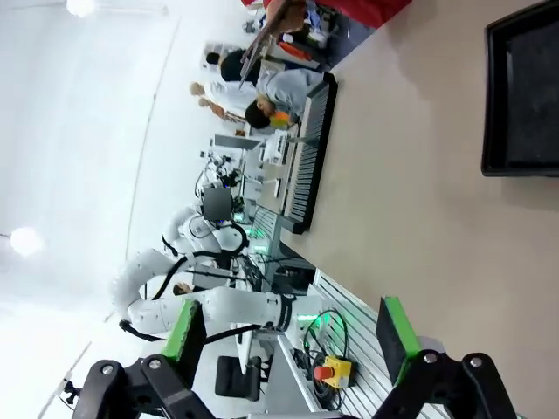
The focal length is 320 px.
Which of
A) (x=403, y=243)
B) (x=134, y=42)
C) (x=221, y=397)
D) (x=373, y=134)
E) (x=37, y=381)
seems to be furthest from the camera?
(x=134, y=42)

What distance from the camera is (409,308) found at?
40.2 centimetres

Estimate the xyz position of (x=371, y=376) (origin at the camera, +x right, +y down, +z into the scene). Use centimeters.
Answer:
(22.0, 38.7, 67.7)

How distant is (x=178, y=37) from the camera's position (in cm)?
442.3

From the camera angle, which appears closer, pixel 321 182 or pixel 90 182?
pixel 321 182

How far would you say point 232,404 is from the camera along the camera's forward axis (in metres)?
3.081

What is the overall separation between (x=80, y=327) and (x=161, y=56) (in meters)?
4.380

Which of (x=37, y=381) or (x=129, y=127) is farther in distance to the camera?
(x=129, y=127)

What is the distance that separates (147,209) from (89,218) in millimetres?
1063

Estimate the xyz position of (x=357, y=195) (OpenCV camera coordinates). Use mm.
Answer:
(157, -45, 632)

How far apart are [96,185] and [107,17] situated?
2.987 m

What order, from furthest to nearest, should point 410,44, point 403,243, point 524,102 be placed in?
point 410,44
point 403,243
point 524,102

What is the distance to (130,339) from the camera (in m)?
3.888

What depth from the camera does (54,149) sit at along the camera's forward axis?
4250mm

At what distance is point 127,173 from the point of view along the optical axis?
463.8cm

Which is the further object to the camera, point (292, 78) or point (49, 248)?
point (49, 248)

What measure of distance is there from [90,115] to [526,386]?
563.9 centimetres

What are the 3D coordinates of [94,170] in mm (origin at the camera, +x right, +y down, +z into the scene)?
(-3061, -774, 4494)

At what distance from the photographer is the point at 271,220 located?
2.245m

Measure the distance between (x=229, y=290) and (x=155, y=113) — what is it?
14.720 feet

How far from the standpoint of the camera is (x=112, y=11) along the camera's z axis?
4035 mm

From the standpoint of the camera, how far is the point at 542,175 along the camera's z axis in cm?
20.0

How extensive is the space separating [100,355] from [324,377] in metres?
3.699
